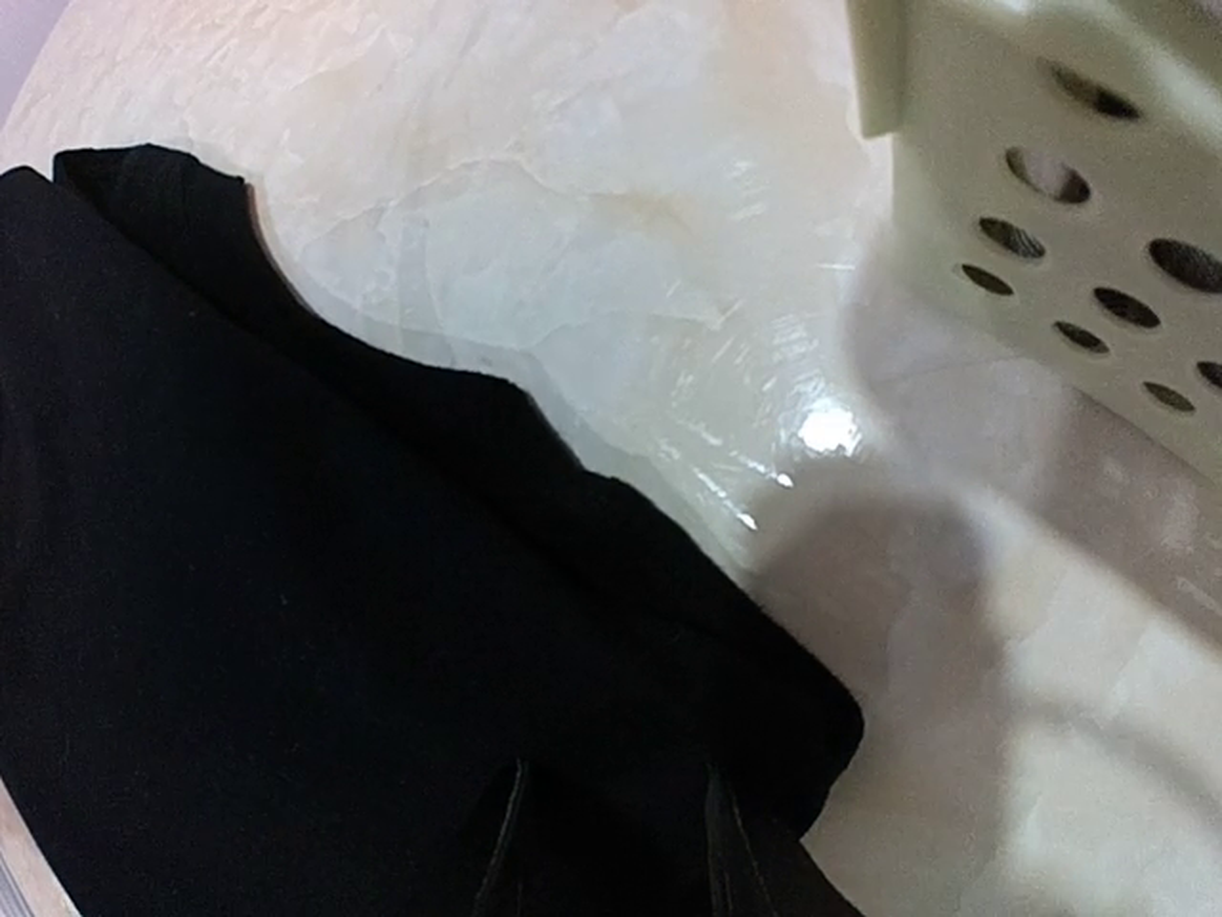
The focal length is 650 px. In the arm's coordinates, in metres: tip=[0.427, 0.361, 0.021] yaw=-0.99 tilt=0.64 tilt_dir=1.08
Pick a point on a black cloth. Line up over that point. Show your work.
Black cloth: pixel (329, 610)
Spot straight below the gripper: (640, 771)
Gap right in the image ≈ -0.066 m
Gap up in the image ≈ 0.025 m
Image right, in the arm's axes = (cos(yaw), sin(yaw)) = (cos(-0.99), sin(-0.99)) = (0.549, -0.836)
Image up, in the arm's axes = (-sin(yaw), cos(yaw)) = (0.836, 0.549)
Move = gap right × image right + gap up × image up = -0.066 × (0.549, -0.836) + 0.025 × (0.836, 0.549) = (-0.015, 0.069) m
Goal = tip + move = (0.427, 0.361) + (-0.015, 0.069) = (0.412, 0.430) m
Distance to move = √((-0.015)² + 0.069²) = 0.071 m
Lined up before the move (within 0.02 m)? 0.071 ≥ 0.02, so no
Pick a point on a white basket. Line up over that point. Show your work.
White basket: pixel (1054, 125)
Spot straight below the gripper: (640, 771)
Gap right in the image ≈ 0.052 m
Gap up in the image ≈ 0.067 m
Image right, in the arm's axes = (cos(yaw), sin(yaw)) = (cos(-0.99), sin(-0.99)) = (0.549, -0.836)
Image up, in the arm's axes = (-sin(yaw), cos(yaw)) = (0.836, 0.549)
Move = gap right × image right + gap up × image up = 0.052 × (0.549, -0.836) + 0.067 × (0.836, 0.549) = (0.085, -0.007) m
Goal = tip + move = (0.427, 0.361) + (0.085, -0.007) = (0.512, 0.354) m
Distance to move = √(0.085² + (-0.007)²) = 0.085 m
Lined up before the move (within 0.02 m)? 0.085 ≥ 0.02, so no
